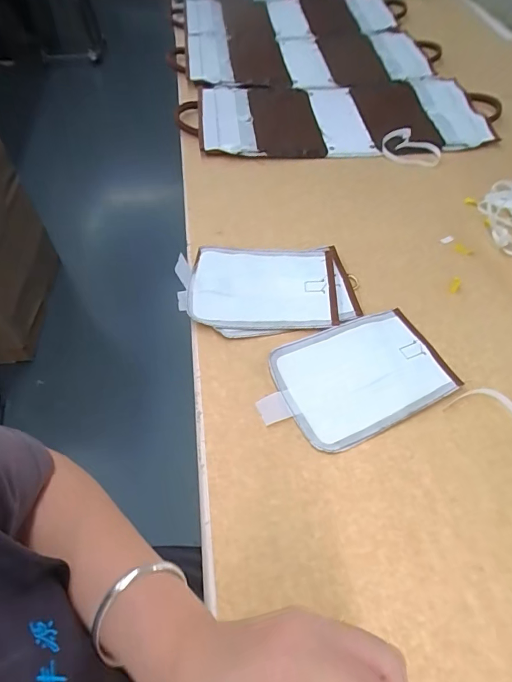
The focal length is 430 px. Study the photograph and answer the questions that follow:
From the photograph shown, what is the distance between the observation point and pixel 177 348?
184.9 centimetres

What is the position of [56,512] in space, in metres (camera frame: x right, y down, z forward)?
(-0.139, 0.119, 0.301)

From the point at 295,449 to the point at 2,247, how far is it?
1.45 metres

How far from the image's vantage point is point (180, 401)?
175.4 centimetres

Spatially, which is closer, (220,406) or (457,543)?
(457,543)

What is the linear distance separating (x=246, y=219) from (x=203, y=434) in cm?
32.6

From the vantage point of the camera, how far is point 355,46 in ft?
3.32

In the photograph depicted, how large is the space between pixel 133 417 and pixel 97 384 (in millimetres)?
213

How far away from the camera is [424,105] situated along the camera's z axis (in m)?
0.79

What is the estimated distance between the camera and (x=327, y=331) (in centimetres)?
50.7

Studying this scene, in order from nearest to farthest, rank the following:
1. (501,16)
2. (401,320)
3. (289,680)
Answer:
(289,680) → (401,320) → (501,16)

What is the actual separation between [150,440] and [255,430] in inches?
54.56

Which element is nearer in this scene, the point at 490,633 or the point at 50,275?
the point at 490,633

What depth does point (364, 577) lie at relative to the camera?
1.189 feet

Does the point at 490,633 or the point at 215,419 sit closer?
the point at 490,633

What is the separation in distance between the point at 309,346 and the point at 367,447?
0.421 ft

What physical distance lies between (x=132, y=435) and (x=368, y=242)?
1403 mm

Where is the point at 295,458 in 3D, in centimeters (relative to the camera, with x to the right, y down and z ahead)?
(3.9, 11.5, 42.3)

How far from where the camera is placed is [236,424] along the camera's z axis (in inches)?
17.31

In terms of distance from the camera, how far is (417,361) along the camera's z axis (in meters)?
0.48

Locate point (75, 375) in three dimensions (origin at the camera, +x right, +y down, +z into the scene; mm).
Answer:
(-756, 147, 1812)

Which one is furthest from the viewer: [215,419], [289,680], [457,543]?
[215,419]

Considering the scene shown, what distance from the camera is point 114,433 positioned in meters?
1.74
